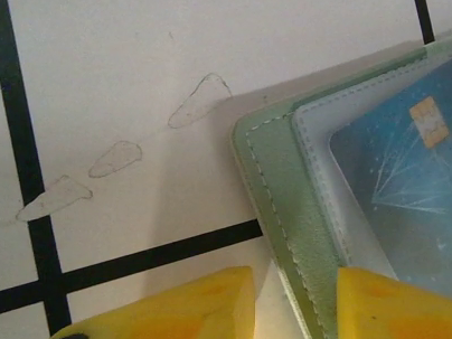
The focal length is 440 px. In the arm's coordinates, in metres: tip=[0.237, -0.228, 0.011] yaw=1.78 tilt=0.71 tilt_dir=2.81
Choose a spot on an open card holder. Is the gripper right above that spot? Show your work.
Open card holder: pixel (278, 192)
Spot straight below the gripper: (290, 287)
Gap right in the picture ≈ -0.003 m
Gap up in the picture ≈ 0.020 m
Picture right, in the arm's axes = (cos(yaw), sin(yaw)) = (cos(1.78), sin(1.78)) = (-0.208, 0.978)
Picture up, in the arm's axes = (-sin(yaw), cos(yaw)) = (-0.978, -0.208)
Move = gap right * picture right + gap up * picture up = -0.003 * (-0.208, 0.978) + 0.020 * (-0.978, -0.208) = (-0.019, -0.007) m
Goal = tip + move = (0.237, -0.228) + (-0.019, -0.007) = (0.218, -0.235) m
Length of the move = sqrt((-0.019)^2 + (-0.007)^2) = 0.02025 m
Lined up (within 0.02 m)? 0.02025 >= 0.02, so no
